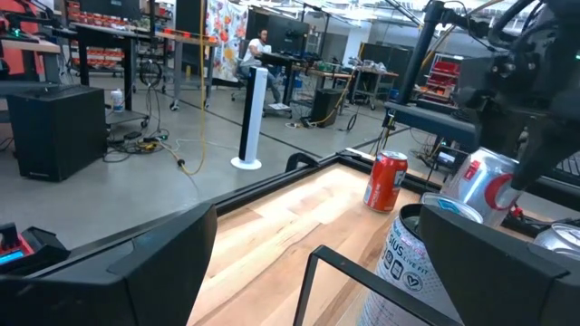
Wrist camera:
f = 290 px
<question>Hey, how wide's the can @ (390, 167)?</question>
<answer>6.1 centimetres</answer>
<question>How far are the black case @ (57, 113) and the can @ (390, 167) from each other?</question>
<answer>203.3 centimetres</answer>
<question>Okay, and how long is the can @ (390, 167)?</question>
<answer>12.6 centimetres</answer>
